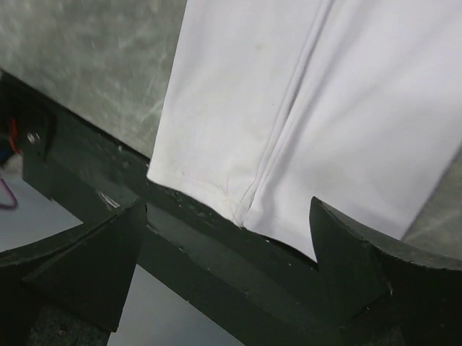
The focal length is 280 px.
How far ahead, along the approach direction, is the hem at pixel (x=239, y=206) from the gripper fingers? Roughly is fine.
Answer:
The hem at pixel (x=239, y=206): 0.06 meters.
